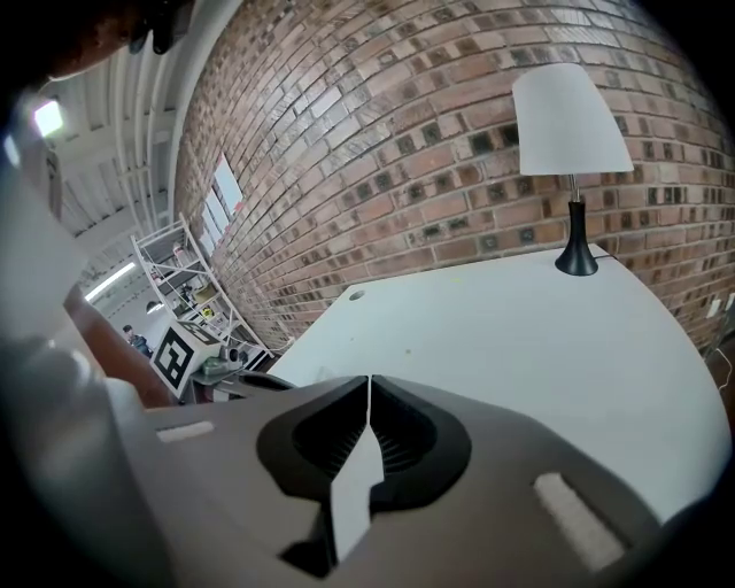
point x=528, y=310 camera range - 23 cm
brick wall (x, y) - x=378, y=138
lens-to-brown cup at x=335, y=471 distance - brown cup not found
